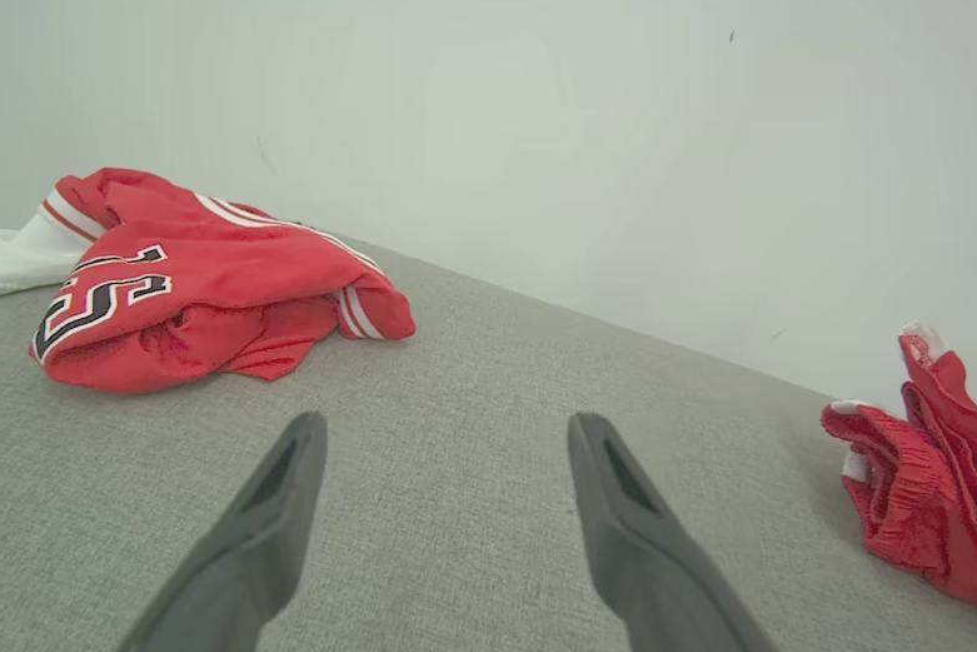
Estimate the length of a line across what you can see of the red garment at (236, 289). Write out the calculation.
True size ≈ 16.1 cm
Edge pixels: (70, 276), (406, 304)
Size in the image = sqrt((406 - 70)^2 + (304 - 276)^2) = 337 px
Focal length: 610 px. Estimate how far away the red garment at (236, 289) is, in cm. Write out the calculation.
Distance from the camera = focal length * true size / size in the image = 610 * 16.1 / 337 = 29.1 cm
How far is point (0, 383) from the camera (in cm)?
27.0
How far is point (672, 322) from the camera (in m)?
0.647
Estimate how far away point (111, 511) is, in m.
0.226
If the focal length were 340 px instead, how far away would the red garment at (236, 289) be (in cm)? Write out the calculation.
Distance from the camera = focal length * true size / size in the image = 340 * 16.1 / 337 = 16.2 cm
